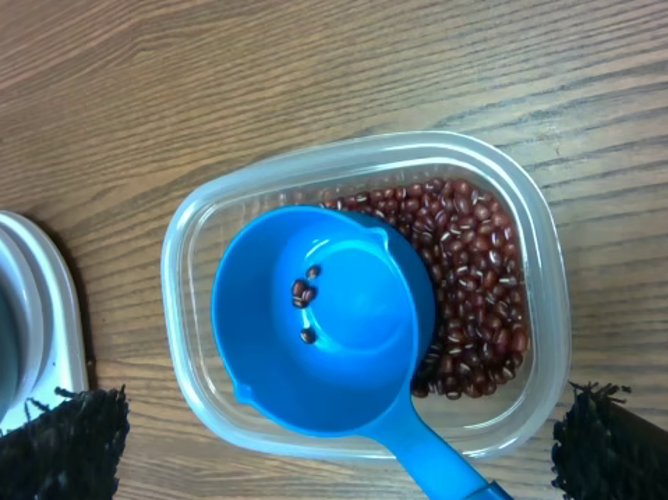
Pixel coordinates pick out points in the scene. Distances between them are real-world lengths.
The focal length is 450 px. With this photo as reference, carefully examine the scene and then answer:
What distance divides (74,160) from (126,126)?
0.178 feet

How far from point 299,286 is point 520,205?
0.359 ft

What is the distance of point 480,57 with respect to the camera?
211 millimetres

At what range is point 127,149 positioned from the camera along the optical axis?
30.4 cm

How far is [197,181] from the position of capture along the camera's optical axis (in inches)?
11.12

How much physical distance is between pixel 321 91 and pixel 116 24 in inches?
6.38

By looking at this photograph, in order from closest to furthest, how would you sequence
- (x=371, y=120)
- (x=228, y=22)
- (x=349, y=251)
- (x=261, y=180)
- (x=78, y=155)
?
(x=261, y=180) < (x=349, y=251) < (x=371, y=120) < (x=228, y=22) < (x=78, y=155)

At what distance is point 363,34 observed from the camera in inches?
9.21

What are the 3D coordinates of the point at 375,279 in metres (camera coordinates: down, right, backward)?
(0.013, 0.019, -0.199)

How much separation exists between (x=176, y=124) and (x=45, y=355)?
0.594 feet

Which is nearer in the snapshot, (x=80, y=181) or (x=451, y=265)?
(x=451, y=265)

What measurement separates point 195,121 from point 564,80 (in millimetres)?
205

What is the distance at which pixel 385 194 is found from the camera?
0.201 meters

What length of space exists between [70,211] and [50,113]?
0.073 meters

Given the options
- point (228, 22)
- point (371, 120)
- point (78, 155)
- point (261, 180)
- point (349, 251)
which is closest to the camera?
point (261, 180)

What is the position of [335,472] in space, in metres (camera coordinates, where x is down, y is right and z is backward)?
(0.127, 0.001, -0.256)

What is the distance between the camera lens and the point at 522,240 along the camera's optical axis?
145mm

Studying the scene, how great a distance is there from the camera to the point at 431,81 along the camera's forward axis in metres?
0.221

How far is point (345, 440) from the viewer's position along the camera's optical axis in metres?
0.171

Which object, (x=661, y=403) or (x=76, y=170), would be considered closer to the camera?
(x=661, y=403)

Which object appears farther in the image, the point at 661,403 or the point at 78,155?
the point at 78,155

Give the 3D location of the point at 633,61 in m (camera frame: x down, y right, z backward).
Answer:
(-0.080, 0.128, -0.186)

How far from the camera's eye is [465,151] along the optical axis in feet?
0.482
